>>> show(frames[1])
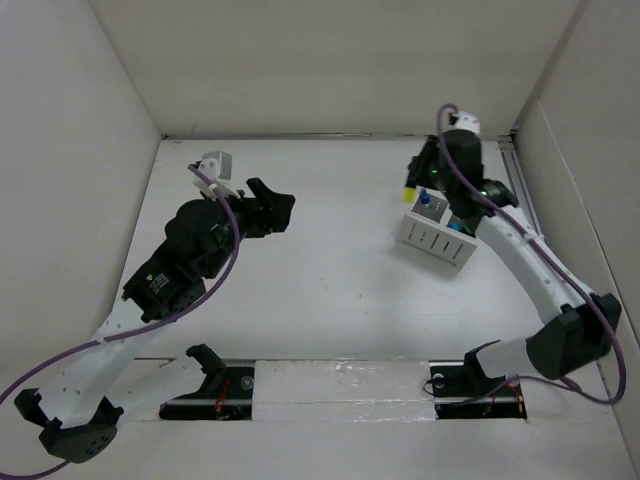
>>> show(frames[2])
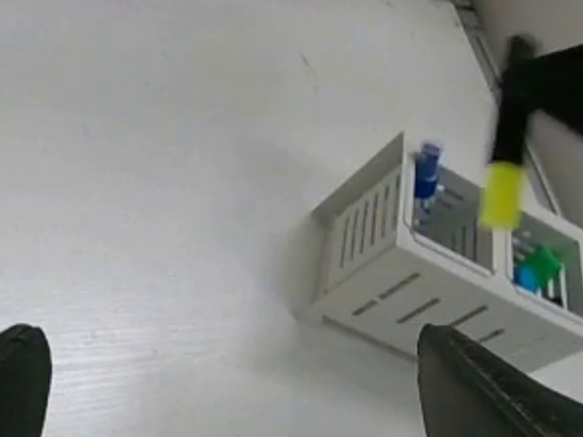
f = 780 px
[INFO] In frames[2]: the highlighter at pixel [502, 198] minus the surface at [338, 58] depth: -15 inches.
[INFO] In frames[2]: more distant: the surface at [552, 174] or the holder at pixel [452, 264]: The surface at [552, 174].
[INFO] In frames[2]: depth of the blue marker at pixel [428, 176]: 22 inches.
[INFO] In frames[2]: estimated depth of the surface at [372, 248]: 22 inches.
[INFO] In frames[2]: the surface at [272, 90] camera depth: 28 inches.
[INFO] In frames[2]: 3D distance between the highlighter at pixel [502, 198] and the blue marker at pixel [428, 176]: 6 inches.
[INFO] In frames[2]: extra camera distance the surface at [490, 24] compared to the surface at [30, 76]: 16 inches.
